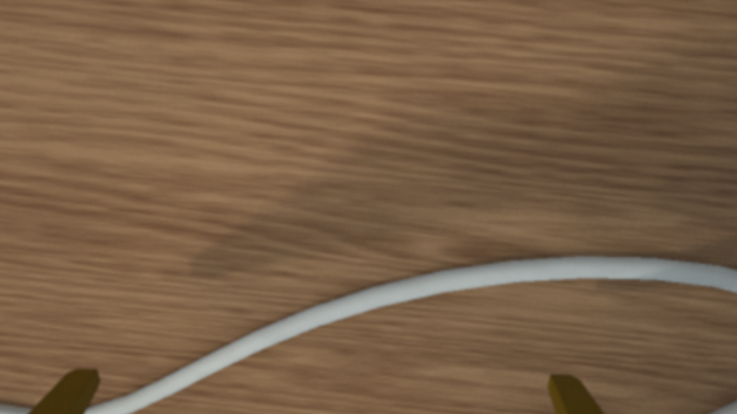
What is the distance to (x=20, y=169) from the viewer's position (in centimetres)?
13.2

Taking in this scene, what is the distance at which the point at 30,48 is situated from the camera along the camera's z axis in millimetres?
118

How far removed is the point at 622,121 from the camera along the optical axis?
12.2 centimetres

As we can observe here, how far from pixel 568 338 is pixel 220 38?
11.3cm

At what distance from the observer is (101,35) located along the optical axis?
11.7 cm

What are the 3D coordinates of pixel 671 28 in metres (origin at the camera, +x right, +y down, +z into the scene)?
(0.059, -0.035, 0.112)

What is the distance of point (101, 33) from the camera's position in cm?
11.6

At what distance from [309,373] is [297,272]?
0.111 ft

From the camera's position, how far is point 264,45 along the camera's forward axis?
11.7 centimetres

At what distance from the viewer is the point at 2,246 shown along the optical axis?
143mm

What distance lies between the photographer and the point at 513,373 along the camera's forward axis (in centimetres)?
15.6

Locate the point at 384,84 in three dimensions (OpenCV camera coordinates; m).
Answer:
(0.003, -0.026, 0.120)

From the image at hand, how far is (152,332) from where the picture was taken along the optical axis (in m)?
0.15

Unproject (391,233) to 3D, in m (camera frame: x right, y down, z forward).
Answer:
(0.005, 0.006, 0.137)
